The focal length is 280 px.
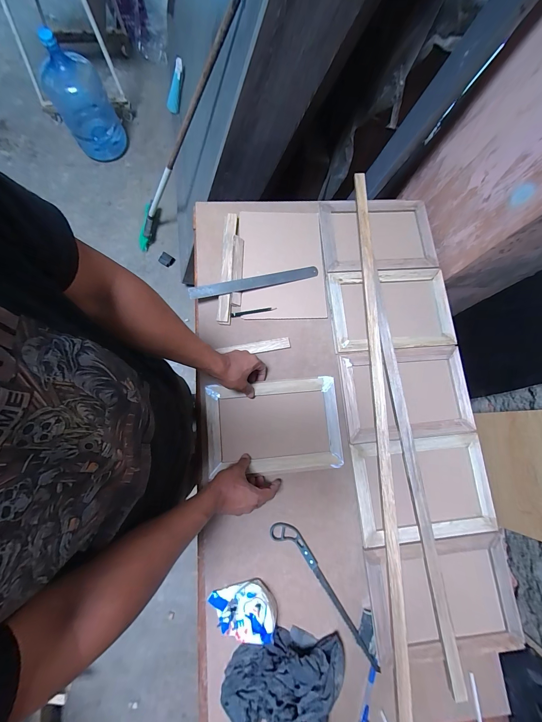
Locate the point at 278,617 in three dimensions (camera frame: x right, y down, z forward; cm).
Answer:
(1.5, 52.1, 56.6)

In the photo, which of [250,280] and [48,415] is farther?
[250,280]

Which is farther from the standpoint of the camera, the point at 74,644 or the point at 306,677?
the point at 306,677

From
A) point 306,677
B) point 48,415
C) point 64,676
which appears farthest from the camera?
point 306,677

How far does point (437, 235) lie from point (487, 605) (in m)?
0.872

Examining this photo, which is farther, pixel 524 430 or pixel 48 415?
pixel 524 430

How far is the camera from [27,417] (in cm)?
20.6

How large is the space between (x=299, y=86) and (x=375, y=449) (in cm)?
82.9

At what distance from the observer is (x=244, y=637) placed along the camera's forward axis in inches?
19.93

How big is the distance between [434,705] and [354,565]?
274mm

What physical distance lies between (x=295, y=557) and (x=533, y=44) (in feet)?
3.634

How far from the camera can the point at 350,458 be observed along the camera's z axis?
61.9cm

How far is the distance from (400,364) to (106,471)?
2.064 feet

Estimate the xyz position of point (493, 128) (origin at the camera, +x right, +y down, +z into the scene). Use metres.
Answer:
(0.487, -0.508, 0.608)

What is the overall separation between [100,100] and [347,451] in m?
2.072

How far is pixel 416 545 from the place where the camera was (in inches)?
23.20

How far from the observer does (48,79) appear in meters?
1.282

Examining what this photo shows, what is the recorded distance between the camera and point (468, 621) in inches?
22.06

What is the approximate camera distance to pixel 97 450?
0.271 meters

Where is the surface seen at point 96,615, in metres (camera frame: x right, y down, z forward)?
(-0.175, 0.256, 0.279)

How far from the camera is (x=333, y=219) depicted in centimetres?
75.3

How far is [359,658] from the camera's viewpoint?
0.547 meters

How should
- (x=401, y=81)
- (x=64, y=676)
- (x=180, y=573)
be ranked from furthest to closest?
(x=180, y=573)
(x=401, y=81)
(x=64, y=676)
